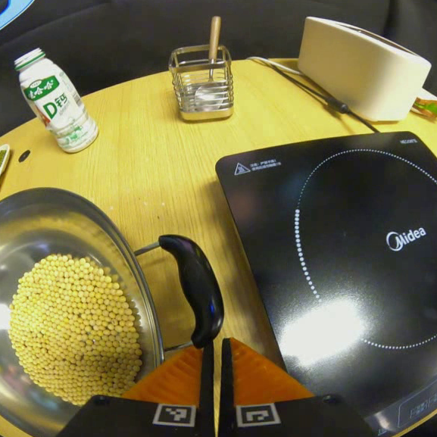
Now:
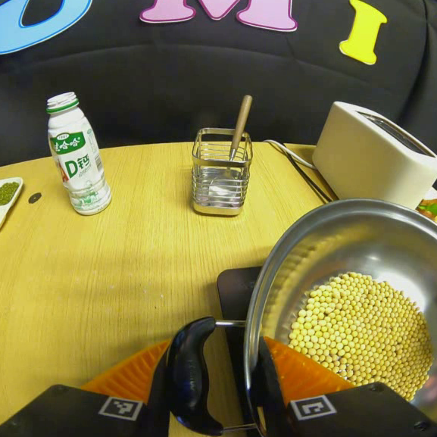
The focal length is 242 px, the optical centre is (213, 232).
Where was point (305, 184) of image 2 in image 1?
[294, 86]
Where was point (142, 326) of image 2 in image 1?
[147, 238]
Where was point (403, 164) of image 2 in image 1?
[387, 58]
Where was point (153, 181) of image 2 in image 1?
[138, 106]
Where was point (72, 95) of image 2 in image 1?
[37, 50]
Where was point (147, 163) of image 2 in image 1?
[128, 96]
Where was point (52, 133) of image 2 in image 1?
[25, 85]
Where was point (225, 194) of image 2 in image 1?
[212, 99]
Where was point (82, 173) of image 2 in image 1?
[63, 111]
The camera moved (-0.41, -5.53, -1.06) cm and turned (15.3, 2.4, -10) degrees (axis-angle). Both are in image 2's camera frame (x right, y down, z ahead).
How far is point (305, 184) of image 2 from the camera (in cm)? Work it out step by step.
Match in image 1: (294, 86)
Lens distortion: too large to triangulate
Estimated depth ≈ 40.2 cm
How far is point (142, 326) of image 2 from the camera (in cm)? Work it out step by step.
Match in image 1: (147, 238)
Lens distortion: too large to triangulate
Estimated depth ≈ 22.2 cm
